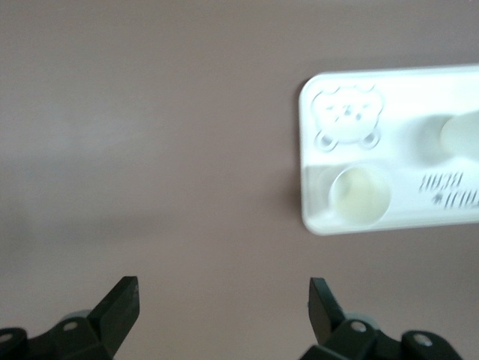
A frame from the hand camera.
Please estimate the fingertips' distance from the tray @ [404, 98]. A rough figure will do.
About 38cm from the tray @ [404, 98].
